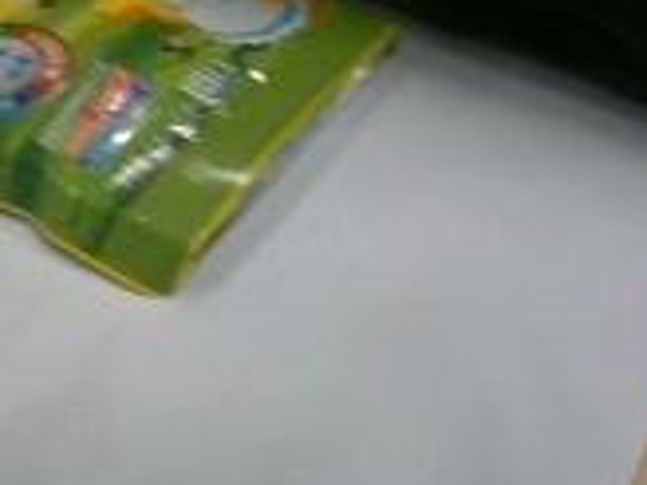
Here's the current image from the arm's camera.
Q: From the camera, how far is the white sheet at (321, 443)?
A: around 17.9 cm
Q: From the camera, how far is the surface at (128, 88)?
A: around 22.7 cm
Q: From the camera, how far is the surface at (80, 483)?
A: around 16.6 cm
